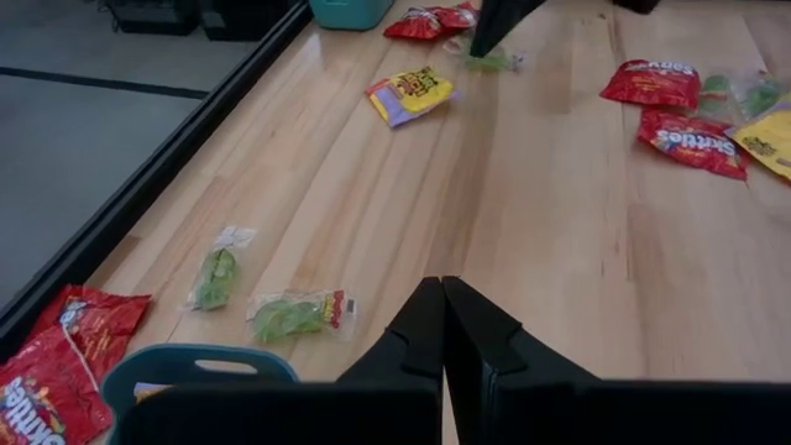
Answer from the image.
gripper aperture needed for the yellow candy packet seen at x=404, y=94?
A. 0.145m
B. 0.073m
B
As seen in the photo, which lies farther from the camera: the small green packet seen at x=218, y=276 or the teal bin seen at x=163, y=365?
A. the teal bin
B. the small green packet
B
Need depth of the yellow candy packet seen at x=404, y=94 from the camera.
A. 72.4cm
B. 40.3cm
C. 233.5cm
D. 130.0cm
B
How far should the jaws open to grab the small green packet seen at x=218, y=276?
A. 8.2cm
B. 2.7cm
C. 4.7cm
B
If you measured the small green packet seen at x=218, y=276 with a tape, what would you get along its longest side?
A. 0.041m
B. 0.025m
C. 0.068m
C
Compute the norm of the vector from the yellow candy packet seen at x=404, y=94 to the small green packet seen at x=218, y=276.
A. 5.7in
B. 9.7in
B
